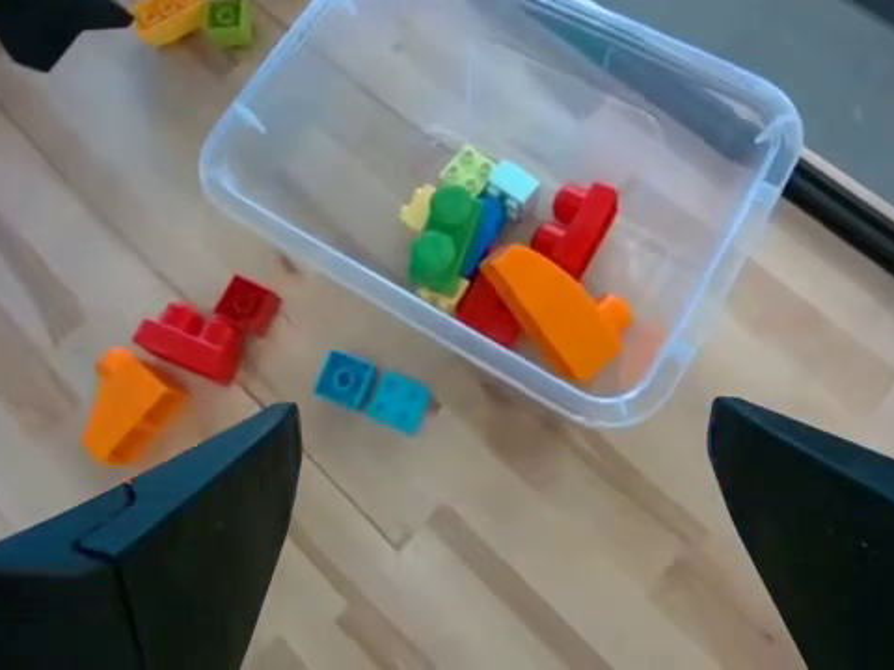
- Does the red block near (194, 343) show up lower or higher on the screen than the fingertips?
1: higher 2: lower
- 1
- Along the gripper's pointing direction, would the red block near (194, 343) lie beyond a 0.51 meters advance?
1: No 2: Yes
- 1
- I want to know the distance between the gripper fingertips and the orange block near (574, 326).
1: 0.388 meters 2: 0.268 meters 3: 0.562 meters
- 2
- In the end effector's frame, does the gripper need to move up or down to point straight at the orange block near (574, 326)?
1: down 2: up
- 1
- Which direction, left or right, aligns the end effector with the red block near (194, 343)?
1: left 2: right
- 1
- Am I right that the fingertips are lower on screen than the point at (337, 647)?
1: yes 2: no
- 2
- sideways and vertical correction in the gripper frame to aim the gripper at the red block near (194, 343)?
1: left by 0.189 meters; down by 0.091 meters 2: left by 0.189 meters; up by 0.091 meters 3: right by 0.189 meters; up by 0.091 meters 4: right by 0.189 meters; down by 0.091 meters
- 1
